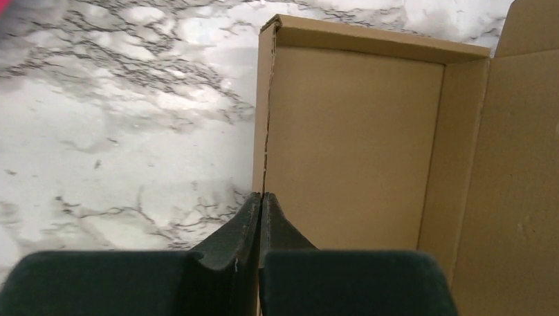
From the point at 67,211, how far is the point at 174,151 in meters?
0.085

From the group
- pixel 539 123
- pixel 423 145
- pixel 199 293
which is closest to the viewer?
pixel 199 293

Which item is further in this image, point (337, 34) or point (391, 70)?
point (391, 70)

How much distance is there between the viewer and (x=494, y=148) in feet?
0.549

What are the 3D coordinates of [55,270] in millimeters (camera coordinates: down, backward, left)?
(12, -32, 25)

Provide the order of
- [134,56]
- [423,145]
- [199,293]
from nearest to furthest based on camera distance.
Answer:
[199,293]
[134,56]
[423,145]

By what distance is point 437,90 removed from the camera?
7.94 inches

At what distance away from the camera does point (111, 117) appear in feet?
0.630

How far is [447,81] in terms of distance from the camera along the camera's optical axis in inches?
7.77

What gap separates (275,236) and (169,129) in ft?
0.444

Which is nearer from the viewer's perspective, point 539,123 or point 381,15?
point 539,123

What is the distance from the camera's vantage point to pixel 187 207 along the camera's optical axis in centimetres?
20.5

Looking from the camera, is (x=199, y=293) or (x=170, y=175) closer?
(x=199, y=293)

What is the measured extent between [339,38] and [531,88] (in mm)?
100

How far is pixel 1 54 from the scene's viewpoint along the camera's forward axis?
0.181 meters

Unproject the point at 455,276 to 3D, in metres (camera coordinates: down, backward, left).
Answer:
(0.074, -0.186, -0.110)

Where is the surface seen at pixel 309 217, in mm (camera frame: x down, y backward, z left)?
(40, -200, -20)

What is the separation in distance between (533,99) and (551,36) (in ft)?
0.096

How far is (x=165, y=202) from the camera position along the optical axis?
0.204 meters

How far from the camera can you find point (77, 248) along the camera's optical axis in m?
0.205

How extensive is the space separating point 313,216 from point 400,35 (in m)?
0.119

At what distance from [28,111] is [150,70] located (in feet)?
0.269

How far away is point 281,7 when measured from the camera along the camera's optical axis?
188 millimetres
